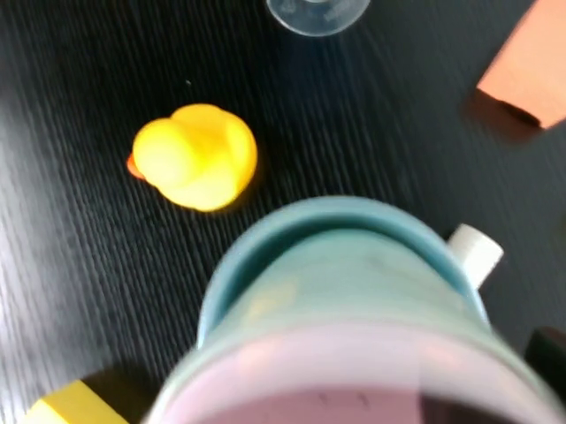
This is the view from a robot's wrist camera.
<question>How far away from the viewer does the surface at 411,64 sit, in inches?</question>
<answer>9.9 inches.</answer>
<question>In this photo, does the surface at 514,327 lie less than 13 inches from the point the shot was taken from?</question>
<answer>Yes.</answer>
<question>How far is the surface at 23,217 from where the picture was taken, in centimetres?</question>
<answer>26.4 centimetres.</answer>
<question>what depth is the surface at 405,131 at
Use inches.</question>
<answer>9.8 inches.</answer>
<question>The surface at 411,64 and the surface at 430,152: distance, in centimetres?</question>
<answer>4.2 centimetres.</answer>
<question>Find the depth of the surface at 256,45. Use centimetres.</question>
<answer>25.8 centimetres.</answer>
